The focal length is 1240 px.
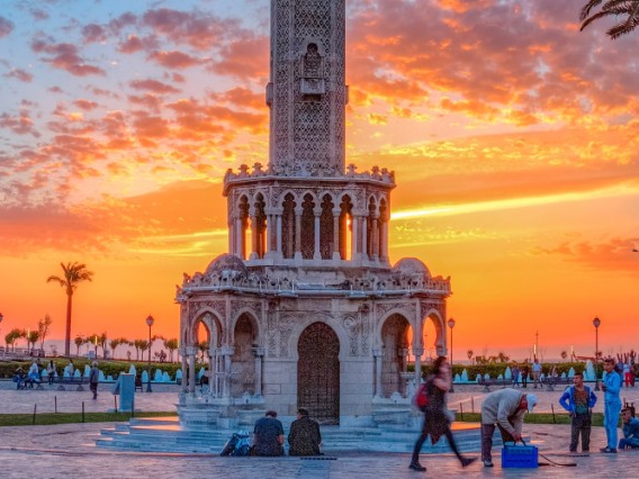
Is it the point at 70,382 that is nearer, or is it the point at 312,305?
the point at 312,305

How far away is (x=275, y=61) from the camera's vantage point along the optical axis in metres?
36.6

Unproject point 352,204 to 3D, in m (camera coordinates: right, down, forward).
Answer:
(0.96, -1.03, 35.88)

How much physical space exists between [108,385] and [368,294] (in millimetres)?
34415

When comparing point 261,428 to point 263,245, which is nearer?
point 261,428

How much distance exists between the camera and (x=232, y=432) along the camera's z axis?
3252 centimetres

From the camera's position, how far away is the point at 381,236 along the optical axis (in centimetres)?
3701

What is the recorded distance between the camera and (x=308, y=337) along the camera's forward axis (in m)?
35.3

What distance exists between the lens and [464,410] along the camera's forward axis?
47.7 metres

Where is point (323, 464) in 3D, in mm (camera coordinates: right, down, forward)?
(73, 4220, 23110)

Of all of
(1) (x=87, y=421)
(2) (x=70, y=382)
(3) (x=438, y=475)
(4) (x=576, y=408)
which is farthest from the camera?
(2) (x=70, y=382)

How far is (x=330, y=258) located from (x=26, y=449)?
12219mm

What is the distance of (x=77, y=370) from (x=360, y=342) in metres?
47.1

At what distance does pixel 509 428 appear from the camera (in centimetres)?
2225

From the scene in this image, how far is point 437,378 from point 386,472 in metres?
1.83

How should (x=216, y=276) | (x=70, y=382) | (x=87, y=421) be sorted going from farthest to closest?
(x=70, y=382) → (x=87, y=421) → (x=216, y=276)

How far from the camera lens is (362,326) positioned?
114 ft

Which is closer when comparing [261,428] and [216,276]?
[261,428]

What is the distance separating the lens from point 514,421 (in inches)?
874

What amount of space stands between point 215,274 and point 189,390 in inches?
134

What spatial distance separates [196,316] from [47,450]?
7997 mm

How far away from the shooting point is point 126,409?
44837 mm

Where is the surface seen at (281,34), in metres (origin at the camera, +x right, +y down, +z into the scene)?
(-1.12, -6.09, 36.62)
